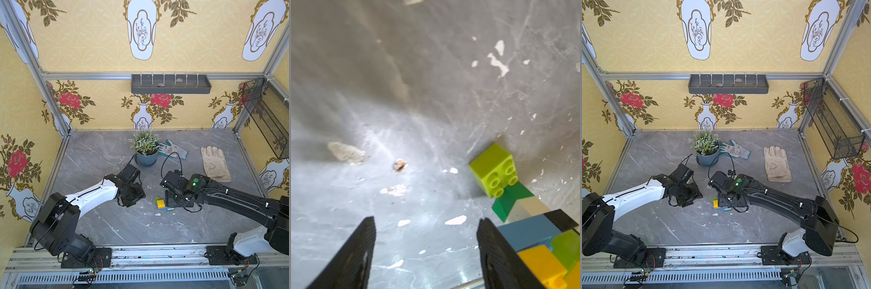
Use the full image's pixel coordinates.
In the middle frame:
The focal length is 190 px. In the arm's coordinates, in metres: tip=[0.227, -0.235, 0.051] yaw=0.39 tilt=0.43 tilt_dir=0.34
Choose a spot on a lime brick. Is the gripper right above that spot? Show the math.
Lime brick: at (569, 245)
Where the gripper would land: (396, 171)
Gap right in the image: about 0.120 m
Gap up in the image: about -0.063 m
Image right, in the arm's axes = (cos(yaw), sin(yaw)) = (cos(0.39), sin(0.39)) = (0.925, 0.380)
Image up, in the arm's axes = (-sin(yaw), cos(yaw)) = (-0.380, 0.925)
Move = gap right * image right + gap up * image up = 0.120 * (0.925, 0.380) + (-0.063) * (-0.380, 0.925) = (0.135, -0.013) m
New position = tip + move = (0.227, -0.235) + (0.135, -0.013) = (0.362, -0.248) m
Length of the move = sqrt(0.135^2 + (-0.013)^2) = 0.136 m
Lined up (within 0.02 m)? 0.136 >= 0.02, so no
